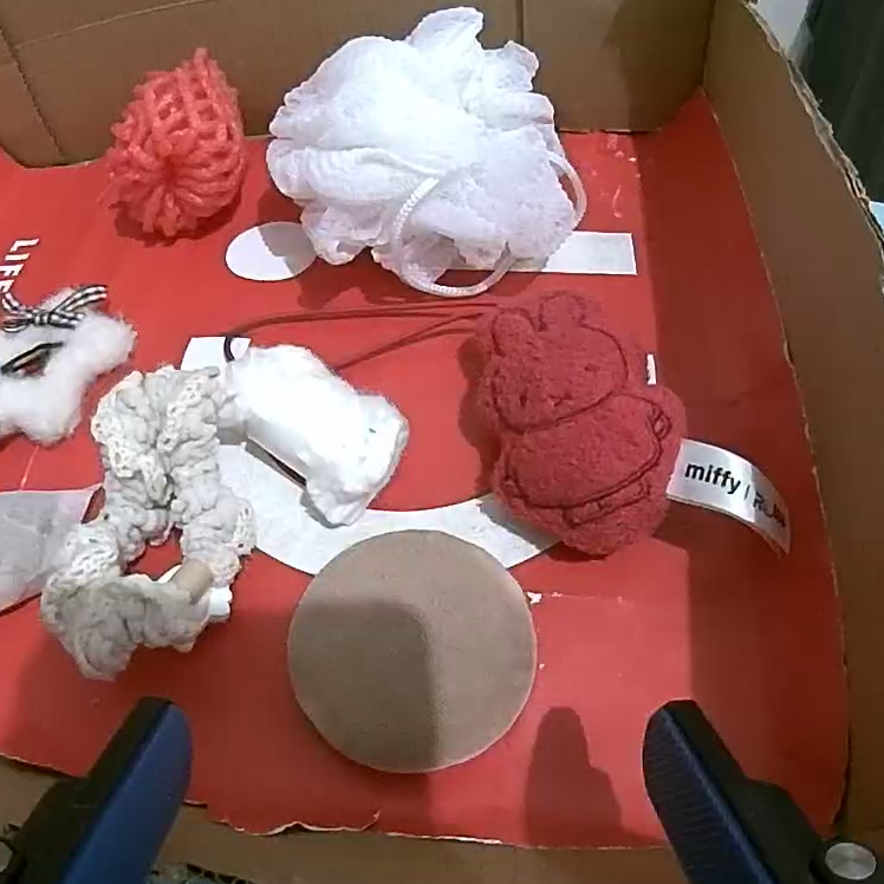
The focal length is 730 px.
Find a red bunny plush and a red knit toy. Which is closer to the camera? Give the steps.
Red bunny plush: at (585, 440), depth: about 15.3 cm
Red knit toy: at (179, 156), depth: about 20.5 cm
Depths: 15.3 < 20.5
Closer to the camera: red bunny plush
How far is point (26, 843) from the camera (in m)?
0.072
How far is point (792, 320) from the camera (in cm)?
15.8
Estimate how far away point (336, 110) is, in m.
0.180
